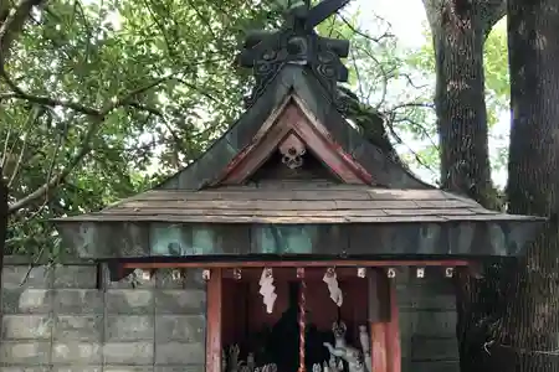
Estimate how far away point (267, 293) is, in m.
3.883
